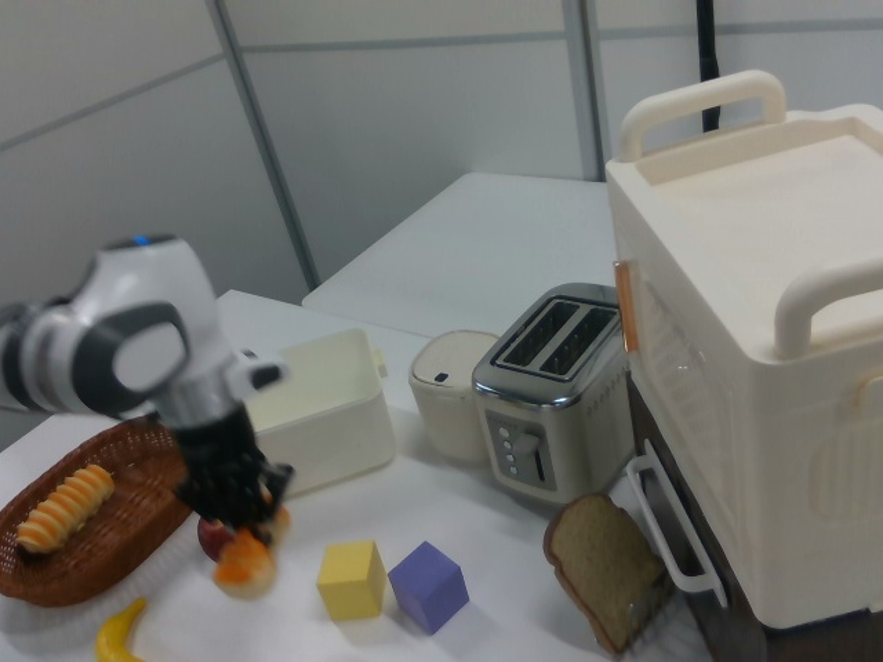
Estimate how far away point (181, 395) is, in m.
0.777
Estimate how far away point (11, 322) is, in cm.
72.1
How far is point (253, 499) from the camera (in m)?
0.868
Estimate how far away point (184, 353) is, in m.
0.736
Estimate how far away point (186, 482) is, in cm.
87.6
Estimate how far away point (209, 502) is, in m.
0.899
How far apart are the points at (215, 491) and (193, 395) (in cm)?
12.8
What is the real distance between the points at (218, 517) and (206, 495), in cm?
2.7
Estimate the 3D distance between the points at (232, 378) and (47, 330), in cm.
17.2
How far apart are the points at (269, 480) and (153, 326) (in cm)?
22.6
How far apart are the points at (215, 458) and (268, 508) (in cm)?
8.4
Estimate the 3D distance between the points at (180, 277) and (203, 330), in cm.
5.5
